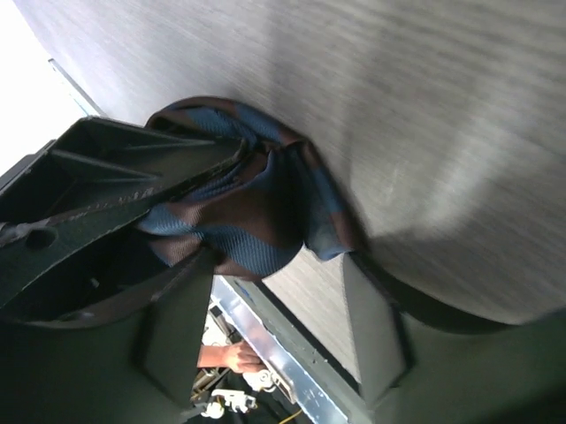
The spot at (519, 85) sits 2.4 inches from the camera.
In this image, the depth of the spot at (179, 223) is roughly 5.0 inches.
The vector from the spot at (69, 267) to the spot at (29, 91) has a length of 27.9 inches.
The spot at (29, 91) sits 26.5 inches from the camera.
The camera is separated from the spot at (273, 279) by 11.4 inches.
